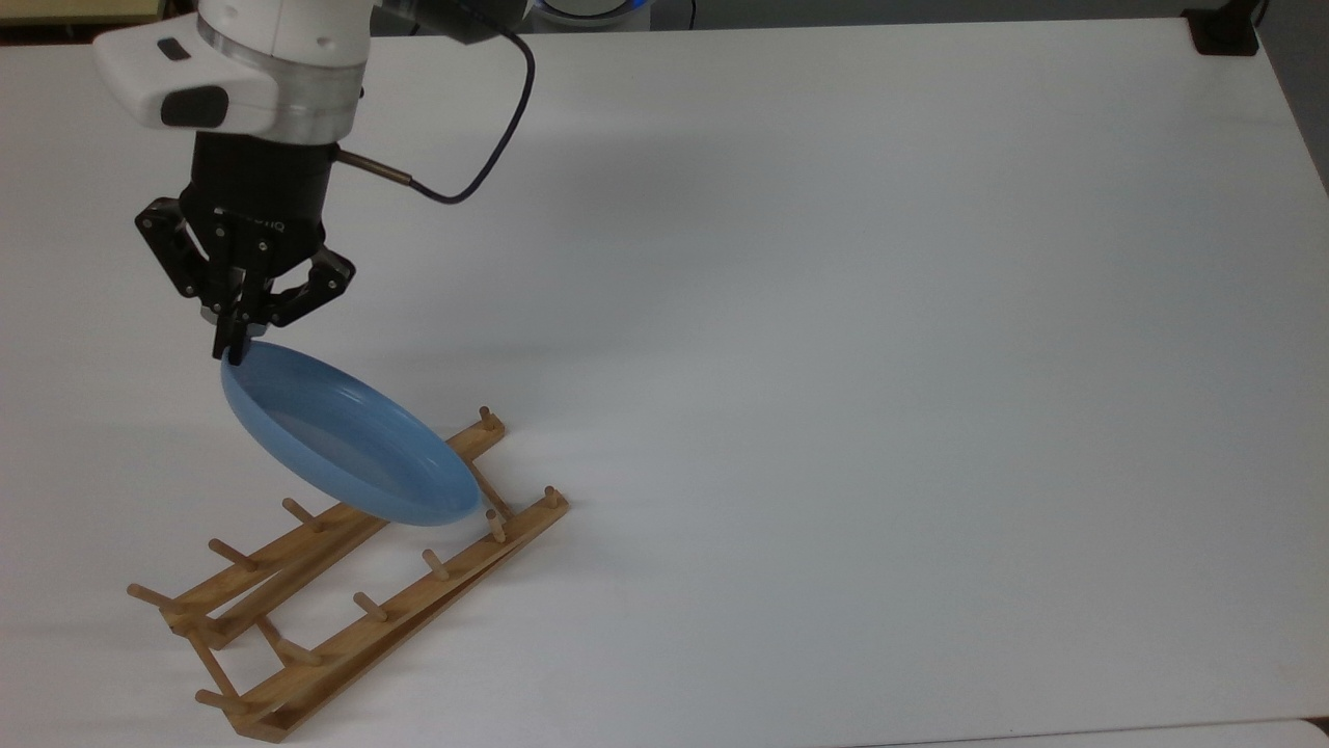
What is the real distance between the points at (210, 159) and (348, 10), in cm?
11.7
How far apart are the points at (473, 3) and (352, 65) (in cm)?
9.0
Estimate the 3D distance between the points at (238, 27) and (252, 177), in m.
0.08
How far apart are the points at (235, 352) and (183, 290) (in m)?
0.05
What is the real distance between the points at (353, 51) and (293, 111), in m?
0.04
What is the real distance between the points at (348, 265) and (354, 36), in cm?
15.6
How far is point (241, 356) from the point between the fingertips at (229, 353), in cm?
1.3
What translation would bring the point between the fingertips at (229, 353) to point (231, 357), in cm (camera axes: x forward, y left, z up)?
-1.2, -0.6, -0.3
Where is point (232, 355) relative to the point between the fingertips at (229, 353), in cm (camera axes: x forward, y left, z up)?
-1.2, -0.7, -0.2
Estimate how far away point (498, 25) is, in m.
0.57
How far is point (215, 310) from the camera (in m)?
0.59
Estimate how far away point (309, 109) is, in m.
0.49
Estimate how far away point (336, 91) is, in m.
0.50
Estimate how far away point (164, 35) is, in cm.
47.1
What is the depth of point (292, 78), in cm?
47.7
